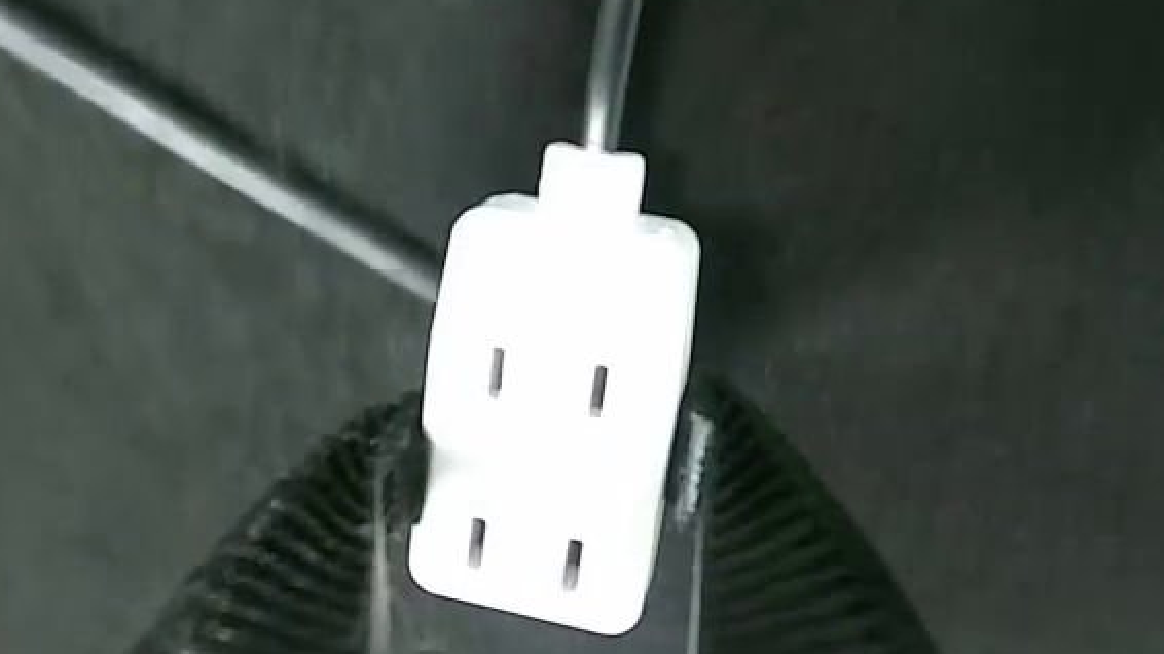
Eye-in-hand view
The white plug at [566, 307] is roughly 3.1 centimetres across.
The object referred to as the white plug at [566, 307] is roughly 6.0 centimetres long.
